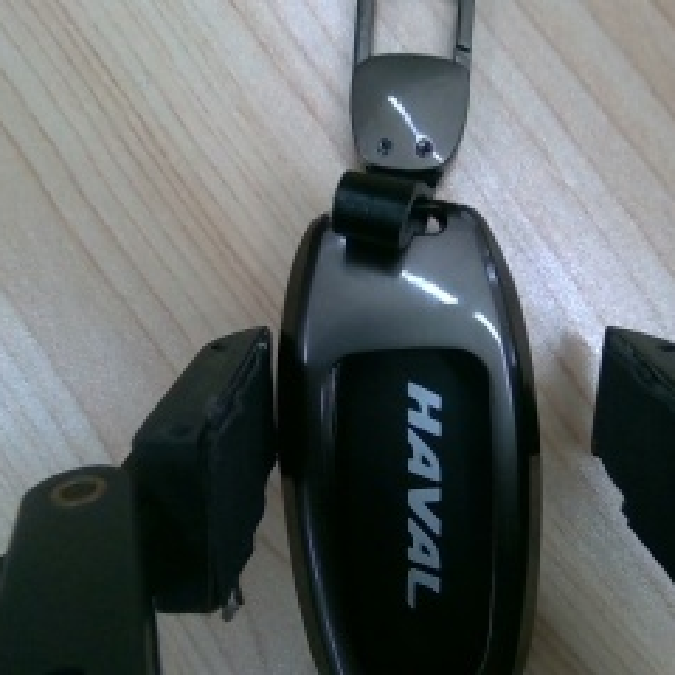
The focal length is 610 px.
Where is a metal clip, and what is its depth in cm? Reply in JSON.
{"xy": [409, 85], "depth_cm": 10.6}
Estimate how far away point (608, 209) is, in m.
0.113
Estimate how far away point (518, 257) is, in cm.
11.3
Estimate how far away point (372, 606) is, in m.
0.084
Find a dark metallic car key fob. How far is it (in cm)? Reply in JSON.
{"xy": [409, 414], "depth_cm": 8.2}
